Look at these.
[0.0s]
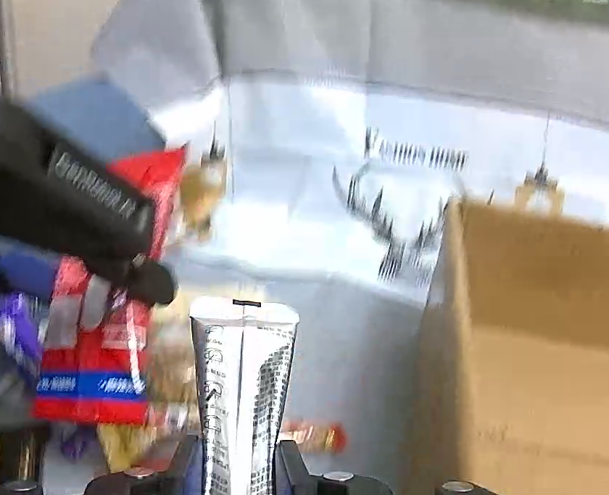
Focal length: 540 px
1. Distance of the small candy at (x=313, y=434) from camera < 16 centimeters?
No
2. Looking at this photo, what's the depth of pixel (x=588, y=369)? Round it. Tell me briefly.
About 38 centimeters from the camera.
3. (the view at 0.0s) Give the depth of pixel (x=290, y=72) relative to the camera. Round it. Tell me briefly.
63 centimeters.
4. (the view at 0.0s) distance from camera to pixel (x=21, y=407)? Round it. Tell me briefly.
Looks like 33 centimeters.
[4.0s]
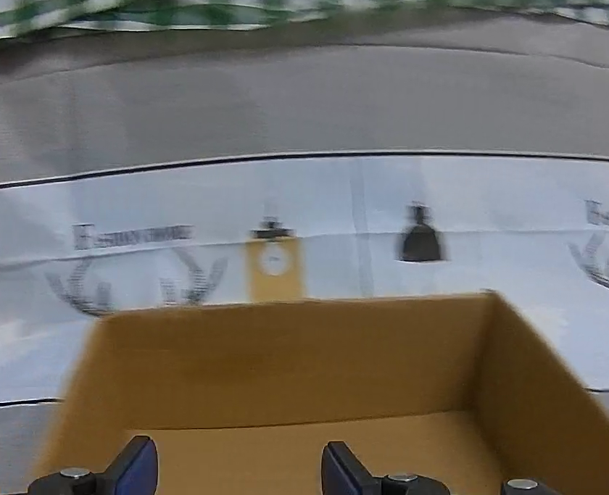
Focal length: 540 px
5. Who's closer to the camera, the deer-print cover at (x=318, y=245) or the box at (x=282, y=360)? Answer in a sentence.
The box is closer to the camera.
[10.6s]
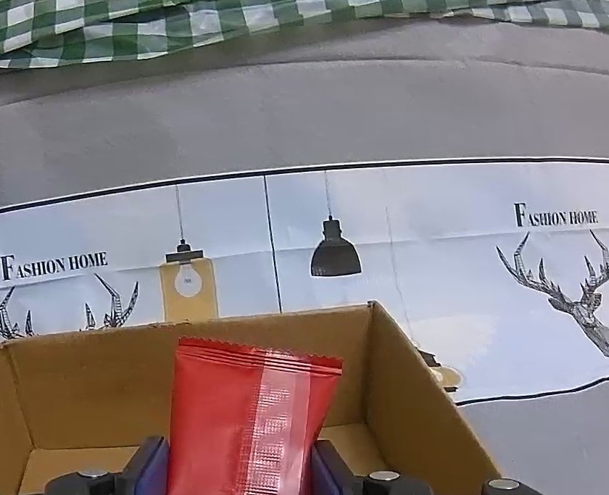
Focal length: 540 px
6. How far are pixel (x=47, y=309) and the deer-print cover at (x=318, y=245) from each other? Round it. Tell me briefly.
Somewhere around 32 centimeters.
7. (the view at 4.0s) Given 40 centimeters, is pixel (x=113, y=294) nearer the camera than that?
No
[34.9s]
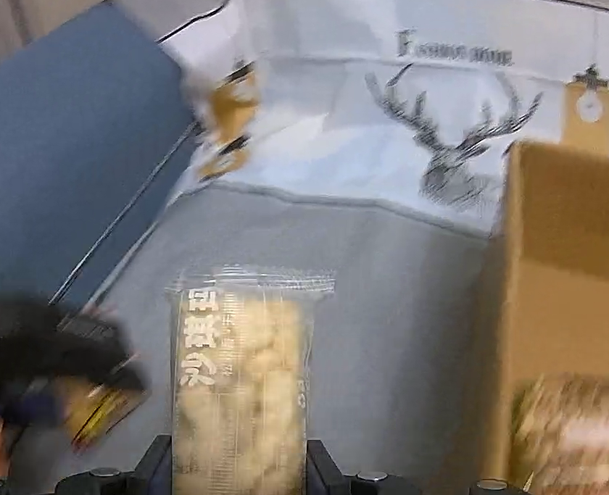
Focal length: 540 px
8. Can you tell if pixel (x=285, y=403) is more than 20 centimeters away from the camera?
No
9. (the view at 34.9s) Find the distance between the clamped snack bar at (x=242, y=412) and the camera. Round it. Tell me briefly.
Somewhere near 13 centimeters.
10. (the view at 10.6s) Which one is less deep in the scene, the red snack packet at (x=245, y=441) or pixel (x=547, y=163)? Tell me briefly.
Closer: the red snack packet at (x=245, y=441)
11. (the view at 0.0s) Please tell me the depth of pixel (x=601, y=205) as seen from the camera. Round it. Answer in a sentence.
It's about 59 centimeters away.
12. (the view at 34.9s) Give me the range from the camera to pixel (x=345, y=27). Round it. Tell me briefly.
56 centimeters from the camera.
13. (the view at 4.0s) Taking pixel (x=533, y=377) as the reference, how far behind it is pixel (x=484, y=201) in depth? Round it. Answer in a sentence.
Depth difference is 30 centimeters.
